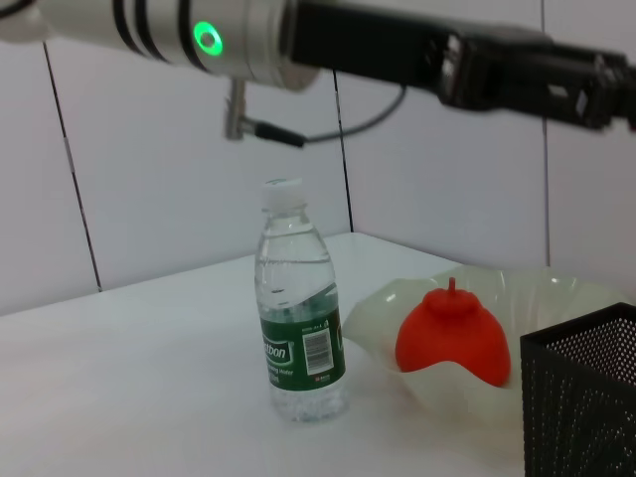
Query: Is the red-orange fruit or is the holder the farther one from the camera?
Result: the red-orange fruit
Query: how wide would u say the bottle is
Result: ~5.8 cm
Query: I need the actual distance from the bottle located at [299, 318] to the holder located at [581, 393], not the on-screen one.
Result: ~20.3 cm
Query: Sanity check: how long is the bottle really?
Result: ~17.6 cm
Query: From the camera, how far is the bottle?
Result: ~42.0 cm
